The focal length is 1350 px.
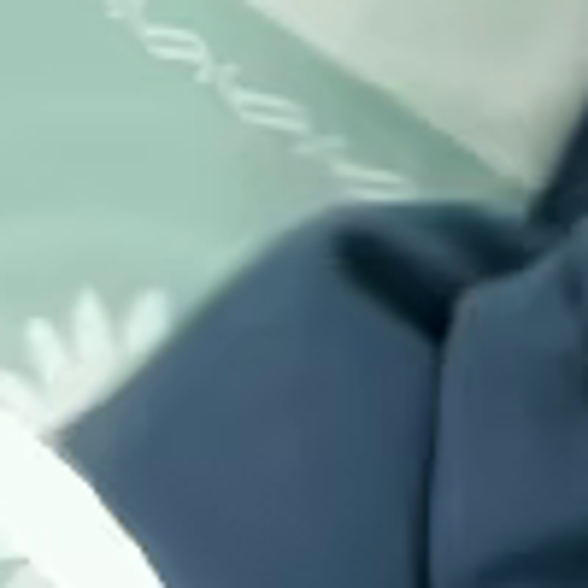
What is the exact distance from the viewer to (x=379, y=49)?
1.031 feet

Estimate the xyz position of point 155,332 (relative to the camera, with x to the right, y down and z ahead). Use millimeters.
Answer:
(-36, 10, 355)

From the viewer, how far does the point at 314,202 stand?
1.066ft

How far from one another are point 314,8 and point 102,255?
3.43 inches

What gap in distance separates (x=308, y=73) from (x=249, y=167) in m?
0.027

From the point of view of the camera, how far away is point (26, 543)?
38.8cm

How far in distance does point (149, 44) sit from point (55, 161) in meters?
0.043

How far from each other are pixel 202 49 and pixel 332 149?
0.048 metres

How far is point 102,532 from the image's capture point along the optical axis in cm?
36.9

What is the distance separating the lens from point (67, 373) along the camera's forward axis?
0.376 meters

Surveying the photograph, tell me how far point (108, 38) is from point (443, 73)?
103 mm

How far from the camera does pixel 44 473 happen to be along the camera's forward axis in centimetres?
38.3

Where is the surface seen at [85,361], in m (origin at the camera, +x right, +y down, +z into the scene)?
(-0.058, 0.019, 0.371)

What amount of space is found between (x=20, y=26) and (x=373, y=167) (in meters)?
0.126

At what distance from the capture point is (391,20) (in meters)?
0.312

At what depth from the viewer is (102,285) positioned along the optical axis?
36.2 cm

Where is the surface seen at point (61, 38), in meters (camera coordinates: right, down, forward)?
(-0.063, -0.069, 0.374)

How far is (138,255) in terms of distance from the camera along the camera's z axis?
359mm
